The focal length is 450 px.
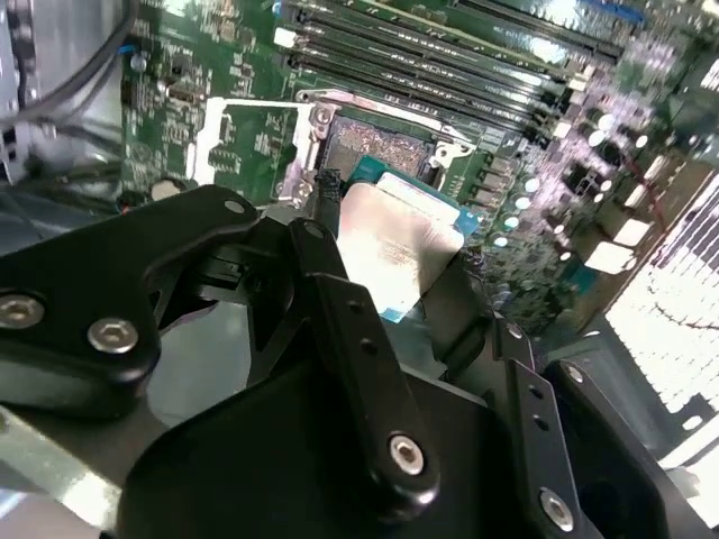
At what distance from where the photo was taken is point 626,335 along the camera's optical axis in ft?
0.841

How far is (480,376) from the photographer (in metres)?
0.107

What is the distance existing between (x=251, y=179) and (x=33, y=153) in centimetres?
14.1

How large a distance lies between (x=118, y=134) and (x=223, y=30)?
9.8 centimetres

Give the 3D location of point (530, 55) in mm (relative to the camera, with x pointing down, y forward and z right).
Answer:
(-107, 224, 88)

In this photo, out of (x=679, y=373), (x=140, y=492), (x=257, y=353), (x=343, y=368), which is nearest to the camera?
(x=140, y=492)

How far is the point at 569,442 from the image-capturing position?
101 mm

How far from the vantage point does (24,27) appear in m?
0.235

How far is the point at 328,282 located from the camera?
8.9 cm

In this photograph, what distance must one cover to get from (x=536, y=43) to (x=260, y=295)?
0.198m

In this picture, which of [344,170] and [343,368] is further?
[344,170]

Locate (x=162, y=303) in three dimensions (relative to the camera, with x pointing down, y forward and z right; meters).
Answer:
(0.007, 0.089, -0.039)

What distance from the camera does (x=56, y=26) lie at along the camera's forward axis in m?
0.235

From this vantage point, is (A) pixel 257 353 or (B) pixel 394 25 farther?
(B) pixel 394 25

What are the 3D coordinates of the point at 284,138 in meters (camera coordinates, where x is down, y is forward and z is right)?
(-0.073, 0.254, -0.041)

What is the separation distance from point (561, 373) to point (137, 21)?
0.246m

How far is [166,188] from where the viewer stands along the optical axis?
0.874 ft

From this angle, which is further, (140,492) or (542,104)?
(542,104)

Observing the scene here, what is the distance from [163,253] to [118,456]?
3.5 cm

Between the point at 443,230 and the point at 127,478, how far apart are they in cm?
11.4

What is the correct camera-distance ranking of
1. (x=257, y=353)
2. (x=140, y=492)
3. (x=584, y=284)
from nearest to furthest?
(x=140, y=492), (x=257, y=353), (x=584, y=284)

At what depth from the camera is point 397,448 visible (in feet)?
0.201

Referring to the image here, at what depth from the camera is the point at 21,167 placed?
0.272 meters
